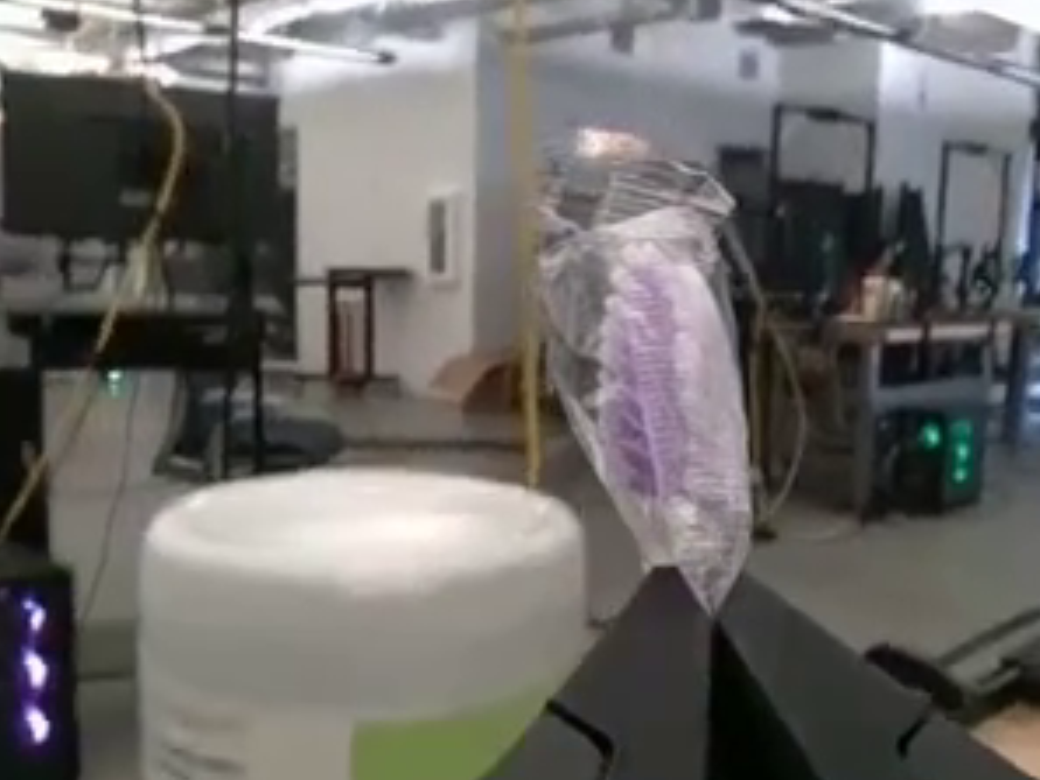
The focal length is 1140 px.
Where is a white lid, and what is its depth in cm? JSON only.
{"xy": [351, 589], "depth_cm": 23.2}
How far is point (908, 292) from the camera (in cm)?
514.6
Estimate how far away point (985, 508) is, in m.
4.88
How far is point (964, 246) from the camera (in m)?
5.35
